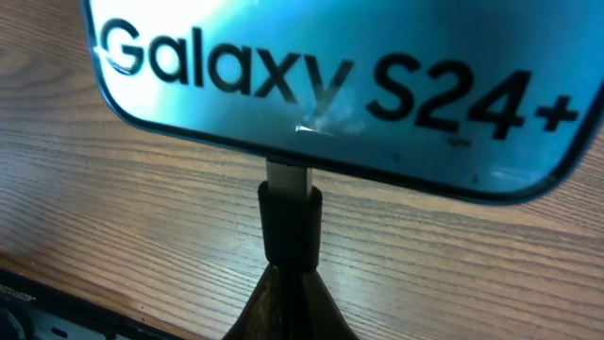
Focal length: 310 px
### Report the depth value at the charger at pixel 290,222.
Approx. 71 mm.

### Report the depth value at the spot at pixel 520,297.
Approx. 222 mm.

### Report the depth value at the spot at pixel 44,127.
Approx. 261 mm.

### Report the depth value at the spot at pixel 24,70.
Approx. 254 mm.

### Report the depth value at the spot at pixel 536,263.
Approx. 216 mm.

